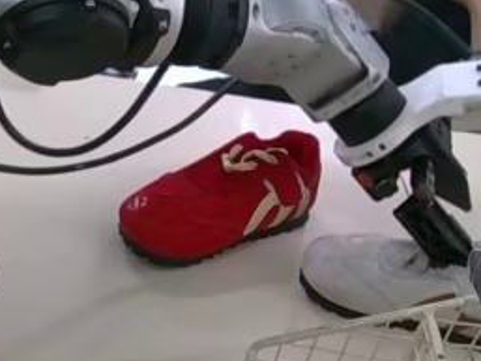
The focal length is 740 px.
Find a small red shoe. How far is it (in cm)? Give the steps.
Location: (251, 191)
Edges: (120, 232), (320, 164)
Size in the image = √((320 - 120)² + (232 - 164)²) = 211 px
Physical size ≈ 15.4 cm
Depth = focal length · physical size / size in the image = 740 · 15.4 / 211 = 54.0 cm
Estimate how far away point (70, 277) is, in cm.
48.3
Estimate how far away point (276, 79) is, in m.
0.434
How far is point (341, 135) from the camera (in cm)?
46.7
